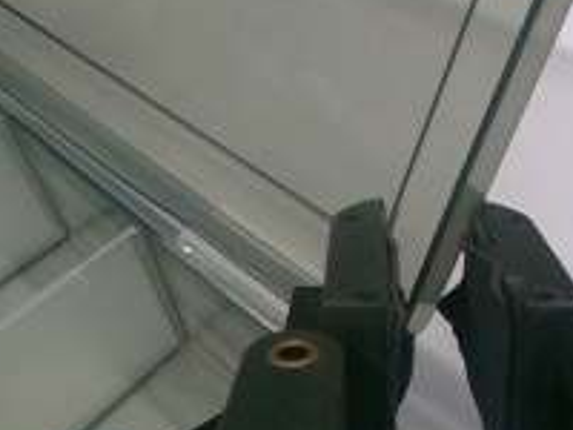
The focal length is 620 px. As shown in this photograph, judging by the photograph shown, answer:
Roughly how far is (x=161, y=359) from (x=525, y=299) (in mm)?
95

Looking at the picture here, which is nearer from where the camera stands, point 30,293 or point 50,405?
point 50,405

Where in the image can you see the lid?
(199, 55)

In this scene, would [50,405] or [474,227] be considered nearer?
[474,227]

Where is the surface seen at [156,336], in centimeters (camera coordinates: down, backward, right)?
(2.6, -13.7, -2.7)

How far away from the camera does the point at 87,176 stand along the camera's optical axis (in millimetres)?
131

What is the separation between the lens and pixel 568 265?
15.0 centimetres

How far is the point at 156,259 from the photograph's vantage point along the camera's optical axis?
12.6 centimetres

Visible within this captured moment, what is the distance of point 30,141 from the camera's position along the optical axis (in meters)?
0.145

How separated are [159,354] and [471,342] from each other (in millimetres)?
78

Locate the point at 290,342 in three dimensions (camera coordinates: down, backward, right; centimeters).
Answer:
(1.4, -7.0, 0.1)

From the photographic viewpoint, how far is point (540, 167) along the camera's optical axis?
0.564 feet

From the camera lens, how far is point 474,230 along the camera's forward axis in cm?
9.1

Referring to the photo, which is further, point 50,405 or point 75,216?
point 75,216

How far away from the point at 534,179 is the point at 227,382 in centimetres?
10.0

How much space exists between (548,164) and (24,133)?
0.444 ft

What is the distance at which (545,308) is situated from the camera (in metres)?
0.070

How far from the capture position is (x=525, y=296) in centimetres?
7.1
